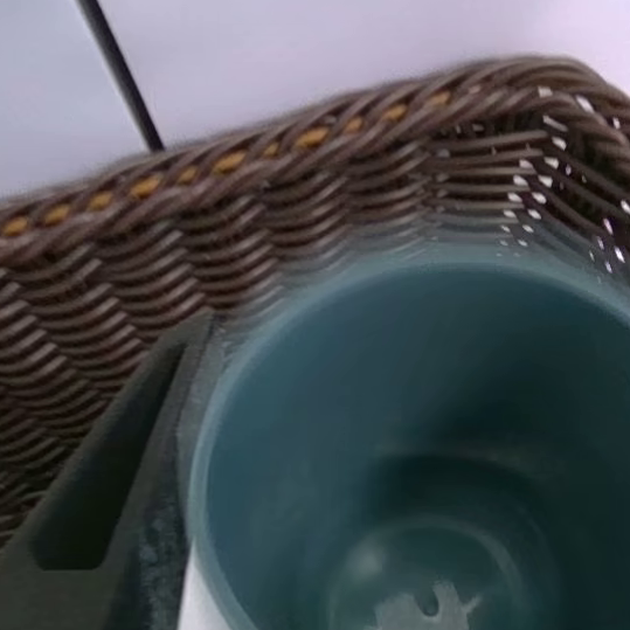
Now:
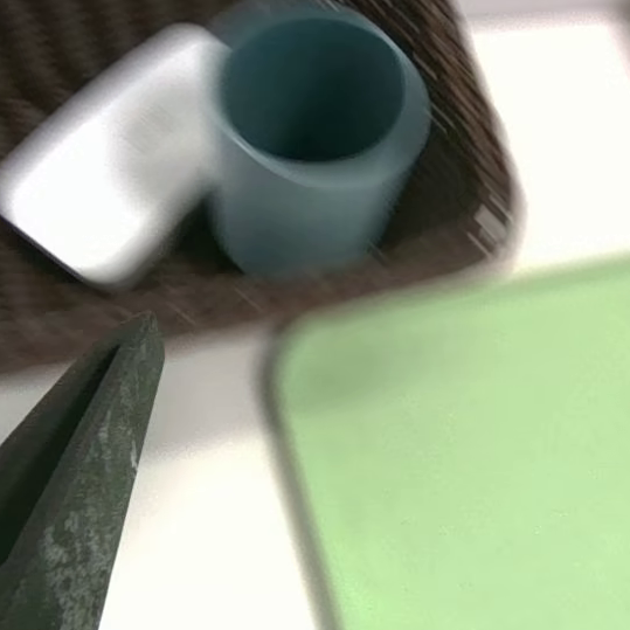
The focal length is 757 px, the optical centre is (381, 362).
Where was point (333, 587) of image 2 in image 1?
out of view
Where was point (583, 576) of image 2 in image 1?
out of view
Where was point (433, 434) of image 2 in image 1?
out of view
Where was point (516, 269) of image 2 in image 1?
out of view
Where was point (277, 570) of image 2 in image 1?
out of view
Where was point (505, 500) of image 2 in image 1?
out of view
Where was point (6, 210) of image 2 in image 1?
out of view
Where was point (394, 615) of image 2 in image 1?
out of view
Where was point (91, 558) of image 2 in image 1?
on the gripper
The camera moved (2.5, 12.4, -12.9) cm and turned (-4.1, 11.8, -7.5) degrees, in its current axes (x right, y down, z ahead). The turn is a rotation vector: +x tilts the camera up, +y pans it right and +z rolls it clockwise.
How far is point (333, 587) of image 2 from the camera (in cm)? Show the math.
Same point in image 1: out of view, so can't triangulate
Depth ~ 31.0 cm
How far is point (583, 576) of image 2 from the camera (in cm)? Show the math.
Same point in image 1: out of view, so can't triangulate
Depth ~ 33.1 cm
